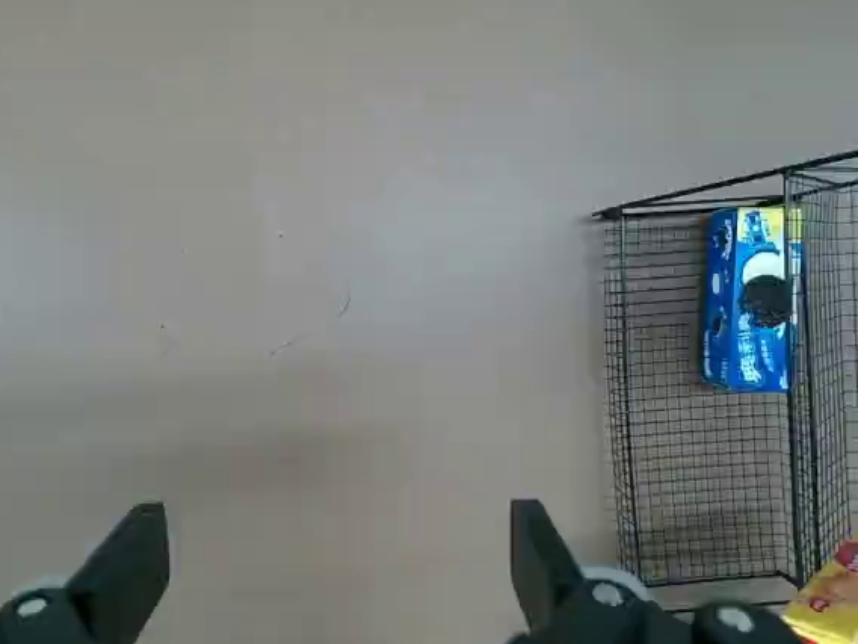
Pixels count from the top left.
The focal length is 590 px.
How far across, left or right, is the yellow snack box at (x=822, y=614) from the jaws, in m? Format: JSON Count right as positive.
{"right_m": 0.287}
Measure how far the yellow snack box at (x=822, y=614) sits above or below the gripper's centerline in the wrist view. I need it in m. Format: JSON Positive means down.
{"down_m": 0.165}
